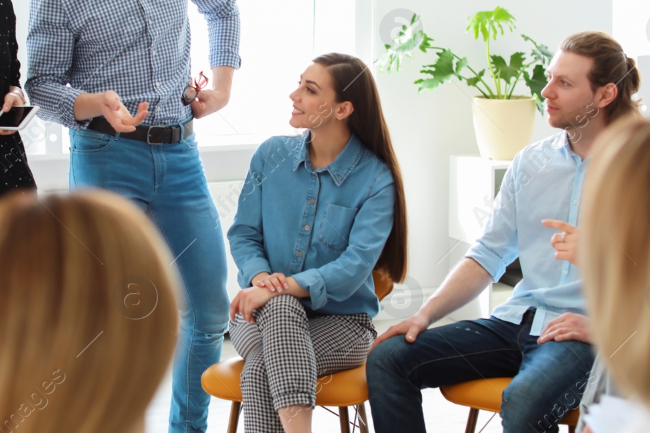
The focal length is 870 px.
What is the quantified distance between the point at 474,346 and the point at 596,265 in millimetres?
1267

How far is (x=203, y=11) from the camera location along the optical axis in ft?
9.40

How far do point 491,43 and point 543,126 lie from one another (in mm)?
556

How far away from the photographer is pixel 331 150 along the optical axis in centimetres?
257

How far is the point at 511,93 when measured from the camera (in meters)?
4.23

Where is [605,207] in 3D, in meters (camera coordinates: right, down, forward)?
(0.33, -0.01, 1.06)

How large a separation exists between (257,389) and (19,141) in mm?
927

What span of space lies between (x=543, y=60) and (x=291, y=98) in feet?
7.07

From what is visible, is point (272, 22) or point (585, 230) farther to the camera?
point (272, 22)

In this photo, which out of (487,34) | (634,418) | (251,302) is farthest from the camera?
(487,34)

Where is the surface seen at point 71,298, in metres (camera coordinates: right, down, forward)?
(-0.23, 0.08, 0.78)

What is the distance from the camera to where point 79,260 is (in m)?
0.79

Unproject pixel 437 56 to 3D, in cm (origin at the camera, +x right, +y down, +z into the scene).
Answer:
(55, -79, 426)

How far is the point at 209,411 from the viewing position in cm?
336

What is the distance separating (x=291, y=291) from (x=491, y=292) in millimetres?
2095

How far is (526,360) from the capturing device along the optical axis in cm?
222

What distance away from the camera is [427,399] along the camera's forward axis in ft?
11.6

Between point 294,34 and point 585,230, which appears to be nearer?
point 585,230

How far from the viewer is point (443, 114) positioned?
4.47 meters

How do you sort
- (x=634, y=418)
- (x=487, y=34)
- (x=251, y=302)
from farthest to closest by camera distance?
(x=487, y=34), (x=251, y=302), (x=634, y=418)

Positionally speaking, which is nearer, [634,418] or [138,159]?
[634,418]

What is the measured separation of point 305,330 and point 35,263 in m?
1.51

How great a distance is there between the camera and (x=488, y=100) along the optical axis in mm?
4131
